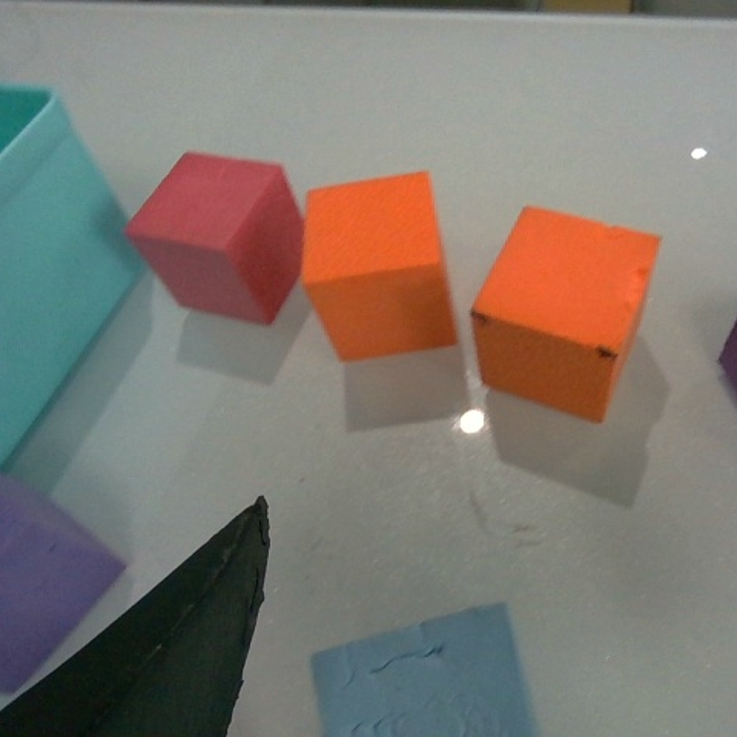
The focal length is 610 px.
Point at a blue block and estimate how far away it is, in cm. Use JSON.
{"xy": [424, 673], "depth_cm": 17.5}
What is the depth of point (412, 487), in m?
0.277
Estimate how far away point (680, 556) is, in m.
0.247
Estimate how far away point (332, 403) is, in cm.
30.6
